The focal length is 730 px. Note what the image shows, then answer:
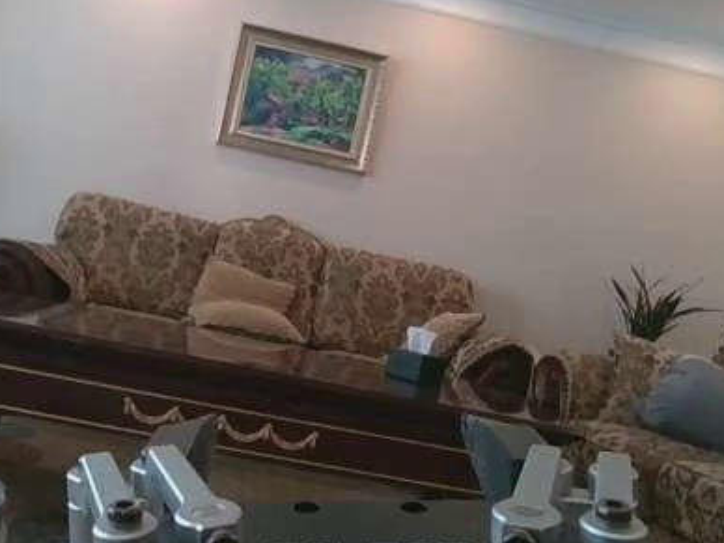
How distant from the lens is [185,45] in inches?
150.39

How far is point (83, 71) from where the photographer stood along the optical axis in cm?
373.7

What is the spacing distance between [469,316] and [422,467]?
1.52m

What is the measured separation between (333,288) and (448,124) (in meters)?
1.16

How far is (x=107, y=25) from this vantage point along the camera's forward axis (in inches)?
147.98

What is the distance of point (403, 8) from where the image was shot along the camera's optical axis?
400.7 centimetres

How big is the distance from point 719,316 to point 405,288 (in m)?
1.88

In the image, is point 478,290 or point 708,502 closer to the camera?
point 708,502

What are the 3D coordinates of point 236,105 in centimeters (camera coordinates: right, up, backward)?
(-67.1, 88.4, -384.8)

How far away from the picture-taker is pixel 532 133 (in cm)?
410.0

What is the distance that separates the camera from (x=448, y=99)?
4033mm

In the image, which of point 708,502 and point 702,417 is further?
point 702,417

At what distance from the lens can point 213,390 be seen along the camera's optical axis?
1.68 m

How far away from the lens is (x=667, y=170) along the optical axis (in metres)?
4.22

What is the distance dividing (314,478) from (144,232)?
1.52 meters

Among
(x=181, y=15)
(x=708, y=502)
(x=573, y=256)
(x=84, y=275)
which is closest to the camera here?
(x=708, y=502)

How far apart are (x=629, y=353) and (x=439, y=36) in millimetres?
2123

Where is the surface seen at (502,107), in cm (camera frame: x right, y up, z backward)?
(76.7, 90.3, -407.8)

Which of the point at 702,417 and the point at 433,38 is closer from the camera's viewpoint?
the point at 702,417

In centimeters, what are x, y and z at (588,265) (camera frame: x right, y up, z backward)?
(124.2, 3.2, -412.9)

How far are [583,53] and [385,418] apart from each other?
3.11 meters

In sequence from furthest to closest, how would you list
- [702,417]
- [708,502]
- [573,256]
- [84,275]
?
[573,256], [84,275], [702,417], [708,502]

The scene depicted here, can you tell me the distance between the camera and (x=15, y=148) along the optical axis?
12.066ft
